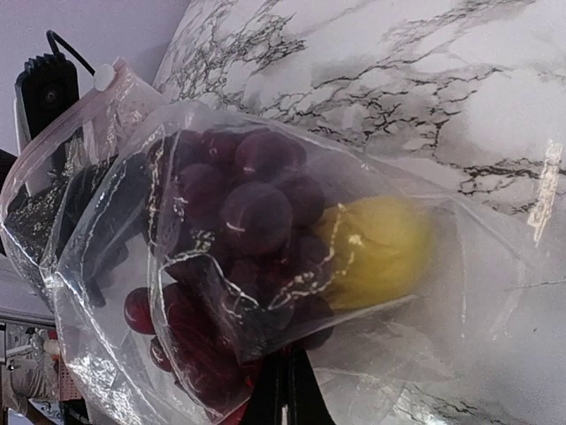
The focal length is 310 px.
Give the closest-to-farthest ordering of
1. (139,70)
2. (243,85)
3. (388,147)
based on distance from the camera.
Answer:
(388,147)
(243,85)
(139,70)

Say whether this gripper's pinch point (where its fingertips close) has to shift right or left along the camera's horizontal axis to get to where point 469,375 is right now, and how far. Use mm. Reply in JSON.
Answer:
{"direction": "right", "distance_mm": 75}

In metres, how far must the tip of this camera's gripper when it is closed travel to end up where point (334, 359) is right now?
0.045

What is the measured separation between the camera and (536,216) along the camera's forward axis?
86 mm

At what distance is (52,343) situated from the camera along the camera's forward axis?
0.750 metres

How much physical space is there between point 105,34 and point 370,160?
77.2 cm

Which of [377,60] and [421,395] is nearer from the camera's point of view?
[421,395]

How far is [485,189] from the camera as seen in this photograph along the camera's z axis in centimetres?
10.4

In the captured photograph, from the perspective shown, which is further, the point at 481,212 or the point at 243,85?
the point at 243,85

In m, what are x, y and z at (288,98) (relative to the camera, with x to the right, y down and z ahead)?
(0.010, -0.082, 0.217)

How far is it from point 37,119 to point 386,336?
0.211 meters

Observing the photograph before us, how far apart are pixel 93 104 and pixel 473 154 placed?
7.54 inches

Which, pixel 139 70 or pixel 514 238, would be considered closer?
pixel 514 238

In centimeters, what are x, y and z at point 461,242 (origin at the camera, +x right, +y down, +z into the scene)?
(7.6, 1.3, 10.8)

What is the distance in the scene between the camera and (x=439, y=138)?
124 mm

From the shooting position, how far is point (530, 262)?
0.085 metres

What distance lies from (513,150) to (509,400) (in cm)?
9.8

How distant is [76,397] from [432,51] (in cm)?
121.3

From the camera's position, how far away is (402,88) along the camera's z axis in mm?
144

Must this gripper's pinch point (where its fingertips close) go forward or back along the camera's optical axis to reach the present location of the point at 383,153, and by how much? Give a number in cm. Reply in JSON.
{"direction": "forward", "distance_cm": 5.3}

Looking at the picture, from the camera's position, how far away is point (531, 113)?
0.298ft

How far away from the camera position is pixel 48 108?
13.1 cm

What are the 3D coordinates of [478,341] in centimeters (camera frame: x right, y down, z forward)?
(7.9, 5.1, 9.3)

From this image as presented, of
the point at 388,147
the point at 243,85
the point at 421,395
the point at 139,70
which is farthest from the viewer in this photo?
the point at 139,70

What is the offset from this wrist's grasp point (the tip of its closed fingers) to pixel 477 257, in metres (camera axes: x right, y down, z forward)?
(0.079, -0.033, 0.008)

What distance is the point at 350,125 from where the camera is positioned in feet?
0.547

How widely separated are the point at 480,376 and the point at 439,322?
0.097 ft
